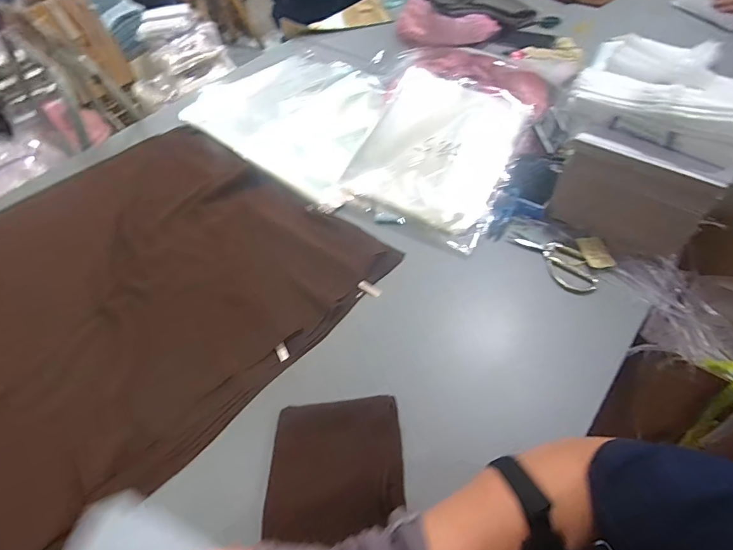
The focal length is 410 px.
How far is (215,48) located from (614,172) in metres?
1.311

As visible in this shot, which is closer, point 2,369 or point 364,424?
point 364,424

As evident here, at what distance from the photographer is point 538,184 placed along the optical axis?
69.6cm

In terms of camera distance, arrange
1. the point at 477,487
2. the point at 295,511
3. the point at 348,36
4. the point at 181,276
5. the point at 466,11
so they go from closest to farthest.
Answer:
the point at 477,487 → the point at 295,511 → the point at 181,276 → the point at 466,11 → the point at 348,36

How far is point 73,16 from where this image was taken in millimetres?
1893

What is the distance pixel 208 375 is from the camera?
60.6cm

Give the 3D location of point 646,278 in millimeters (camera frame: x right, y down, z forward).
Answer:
(424, 4, 594)

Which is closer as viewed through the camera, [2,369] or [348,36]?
[2,369]

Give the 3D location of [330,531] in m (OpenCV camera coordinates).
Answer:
(-0.039, 0.291, 0.493)

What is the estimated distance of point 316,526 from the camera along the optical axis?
49.4 centimetres

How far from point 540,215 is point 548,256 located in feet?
0.277

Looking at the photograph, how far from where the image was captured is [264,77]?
3.726 ft

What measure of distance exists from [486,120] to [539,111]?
11.3cm

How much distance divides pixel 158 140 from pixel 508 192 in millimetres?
802

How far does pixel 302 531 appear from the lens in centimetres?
49.1

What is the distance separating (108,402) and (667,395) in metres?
0.874

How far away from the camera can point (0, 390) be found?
69.2 cm

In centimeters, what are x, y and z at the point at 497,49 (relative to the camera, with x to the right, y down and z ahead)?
(35.0, -60.0, 104.4)

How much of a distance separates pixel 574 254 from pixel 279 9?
1.683m

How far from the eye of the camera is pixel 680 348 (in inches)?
24.50

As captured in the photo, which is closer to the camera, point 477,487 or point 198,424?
point 477,487

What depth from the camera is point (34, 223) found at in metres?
0.868

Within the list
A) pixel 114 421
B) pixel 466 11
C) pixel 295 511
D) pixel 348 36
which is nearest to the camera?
pixel 295 511
